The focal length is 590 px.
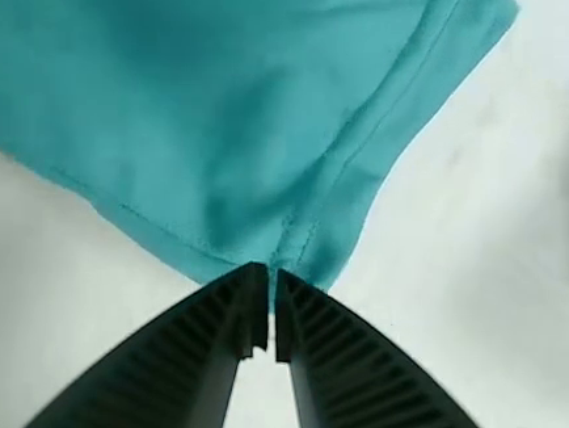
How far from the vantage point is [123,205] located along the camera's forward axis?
0.202 m

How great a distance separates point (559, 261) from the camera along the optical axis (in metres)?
0.219

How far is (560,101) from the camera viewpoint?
208 millimetres

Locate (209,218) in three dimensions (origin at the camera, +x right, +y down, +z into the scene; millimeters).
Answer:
(-26, 2, 201)

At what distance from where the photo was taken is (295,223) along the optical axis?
202mm

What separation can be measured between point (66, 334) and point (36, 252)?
32 mm

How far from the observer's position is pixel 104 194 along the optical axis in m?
0.201

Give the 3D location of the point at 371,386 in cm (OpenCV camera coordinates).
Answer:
(1.4, 2.8, 9.5)

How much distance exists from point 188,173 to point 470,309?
0.378 feet

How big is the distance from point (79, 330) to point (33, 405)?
0.110ft

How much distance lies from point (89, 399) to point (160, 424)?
1.3 cm

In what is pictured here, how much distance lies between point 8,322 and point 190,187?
83 mm

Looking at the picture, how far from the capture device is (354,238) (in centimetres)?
21.1

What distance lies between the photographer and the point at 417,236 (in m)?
0.215

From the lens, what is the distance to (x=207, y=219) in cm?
20.1

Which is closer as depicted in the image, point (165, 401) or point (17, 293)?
point (165, 401)

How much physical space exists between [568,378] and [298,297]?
0.511ft

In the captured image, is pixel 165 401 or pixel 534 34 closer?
pixel 165 401

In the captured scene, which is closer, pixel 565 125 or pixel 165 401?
pixel 165 401

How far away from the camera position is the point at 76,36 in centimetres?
19.4

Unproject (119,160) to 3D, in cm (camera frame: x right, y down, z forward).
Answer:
(-5.5, -1.8, 19.9)
